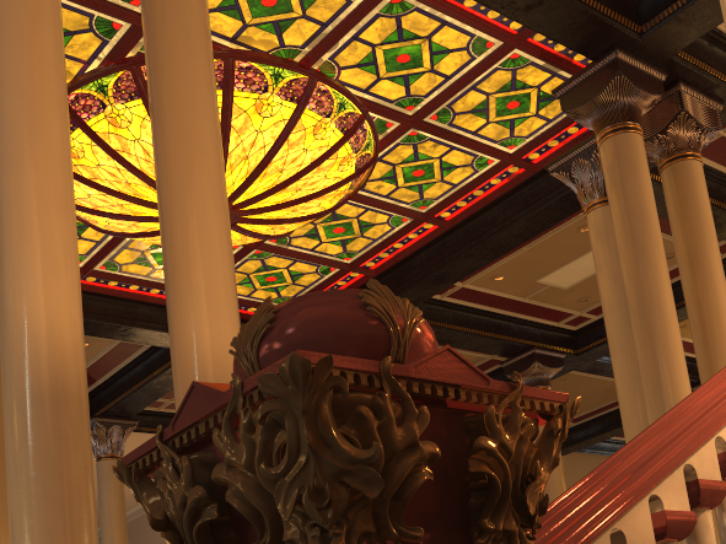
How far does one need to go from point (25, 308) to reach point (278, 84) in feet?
14.3

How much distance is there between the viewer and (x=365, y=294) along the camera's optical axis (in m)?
1.47

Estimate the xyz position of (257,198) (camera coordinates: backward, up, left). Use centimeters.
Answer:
(-949, 59, 90)

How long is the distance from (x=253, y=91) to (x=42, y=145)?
3.73m

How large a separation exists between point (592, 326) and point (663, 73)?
625 centimetres

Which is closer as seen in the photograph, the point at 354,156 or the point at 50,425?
the point at 50,425

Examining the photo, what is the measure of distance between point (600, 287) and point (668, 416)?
757 centimetres

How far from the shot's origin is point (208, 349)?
17.2 ft

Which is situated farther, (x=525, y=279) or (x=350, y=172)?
(x=525, y=279)

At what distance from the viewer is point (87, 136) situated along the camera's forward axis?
892 cm

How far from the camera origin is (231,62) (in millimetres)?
8548

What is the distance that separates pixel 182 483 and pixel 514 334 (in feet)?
42.8

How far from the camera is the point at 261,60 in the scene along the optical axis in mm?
8605

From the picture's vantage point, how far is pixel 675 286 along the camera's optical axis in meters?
13.8

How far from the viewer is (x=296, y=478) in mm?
1238

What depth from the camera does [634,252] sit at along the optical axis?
8.22m

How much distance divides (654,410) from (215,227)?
382 centimetres

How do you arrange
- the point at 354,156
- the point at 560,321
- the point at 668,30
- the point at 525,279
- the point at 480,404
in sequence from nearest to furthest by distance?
the point at 480,404 → the point at 668,30 → the point at 354,156 → the point at 525,279 → the point at 560,321

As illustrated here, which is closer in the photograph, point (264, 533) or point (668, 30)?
point (264, 533)

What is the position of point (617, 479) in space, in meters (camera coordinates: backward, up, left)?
(-1.88, -0.37, -0.46)

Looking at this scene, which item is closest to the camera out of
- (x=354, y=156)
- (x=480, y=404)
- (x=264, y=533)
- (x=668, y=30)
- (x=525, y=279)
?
(x=264, y=533)

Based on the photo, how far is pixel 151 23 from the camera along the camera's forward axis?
19.8 ft

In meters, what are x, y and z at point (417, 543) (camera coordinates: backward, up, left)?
(-1.28, -0.33, -0.07)
